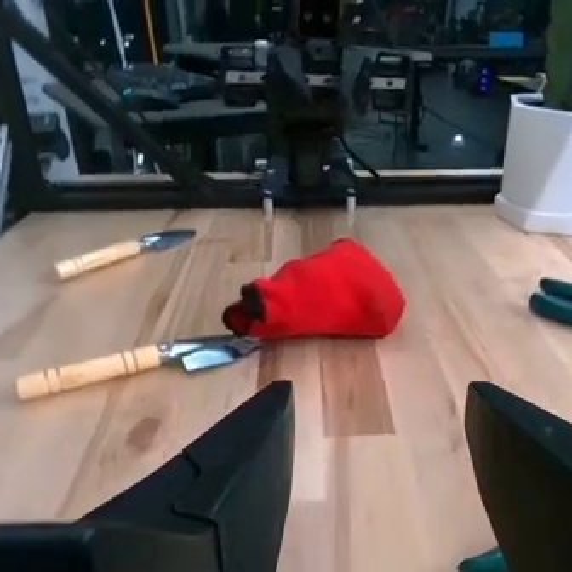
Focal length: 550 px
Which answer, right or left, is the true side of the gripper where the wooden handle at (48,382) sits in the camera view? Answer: Left
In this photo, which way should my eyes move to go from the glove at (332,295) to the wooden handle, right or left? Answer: Left
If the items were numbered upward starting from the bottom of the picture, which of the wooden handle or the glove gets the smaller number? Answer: The wooden handle
